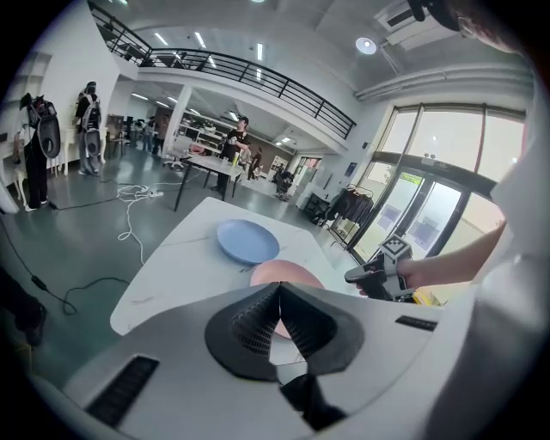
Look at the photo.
- Depth of pixel (169, 240) from the viewer?
- Estimated at 0.33 m.
- Depth of pixel (320, 101) from the viewer?
- Estimated at 3.22 m.
- Depth of pixel (323, 282) from the viewer?
- Estimated at 0.49 m.
